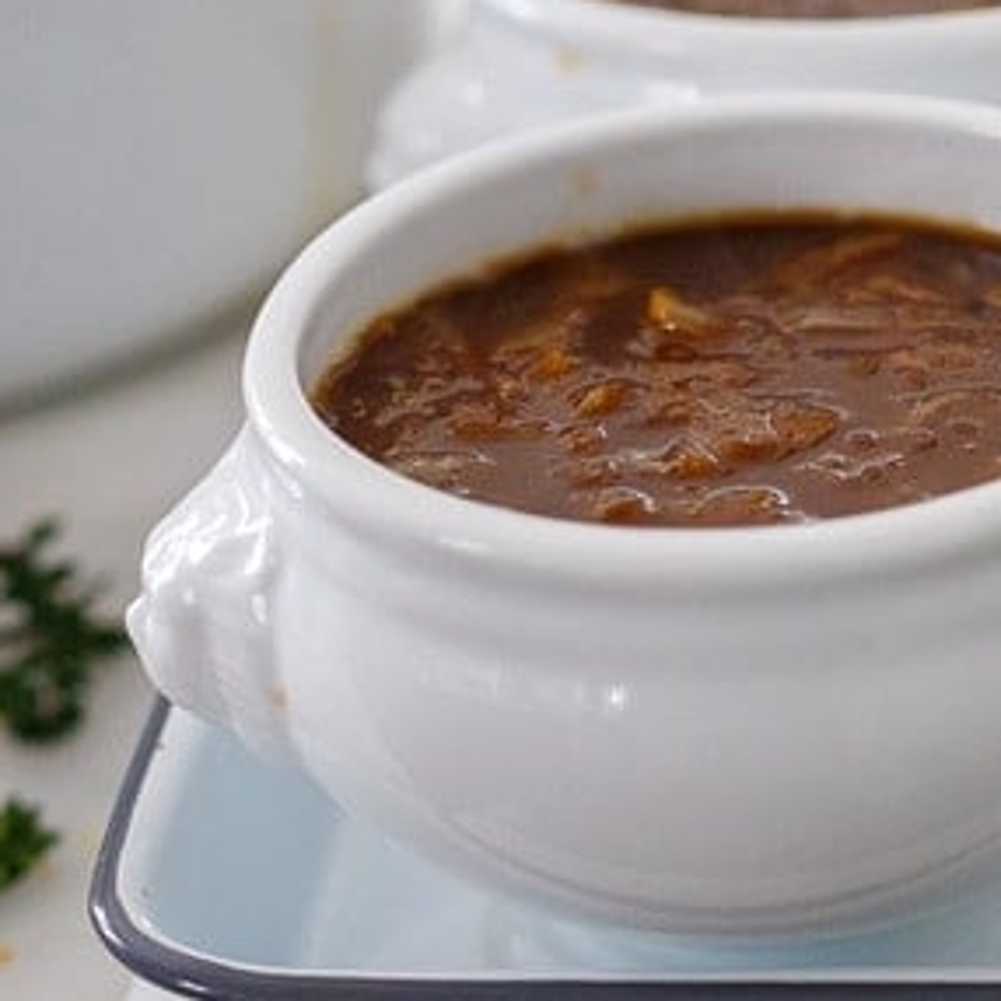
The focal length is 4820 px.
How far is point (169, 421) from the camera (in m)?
0.829
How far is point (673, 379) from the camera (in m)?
0.647
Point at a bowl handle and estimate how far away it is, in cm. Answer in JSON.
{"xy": [218, 603], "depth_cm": 60.6}
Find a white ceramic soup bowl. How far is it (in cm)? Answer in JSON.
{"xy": [761, 642], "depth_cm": 57.6}
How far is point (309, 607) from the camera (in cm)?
59.8
